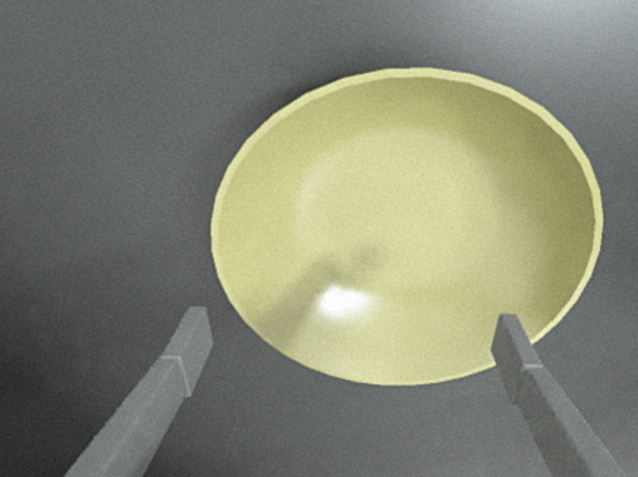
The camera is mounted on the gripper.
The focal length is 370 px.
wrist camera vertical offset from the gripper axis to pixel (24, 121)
Up 0.051 metres
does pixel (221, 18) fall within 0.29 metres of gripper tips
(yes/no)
Yes
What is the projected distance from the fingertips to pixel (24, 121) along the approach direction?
Around 0.089 metres
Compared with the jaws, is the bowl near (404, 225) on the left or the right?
Right
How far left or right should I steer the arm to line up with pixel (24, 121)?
Left 0.174 metres
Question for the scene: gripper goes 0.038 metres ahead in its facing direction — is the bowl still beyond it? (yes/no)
Yes
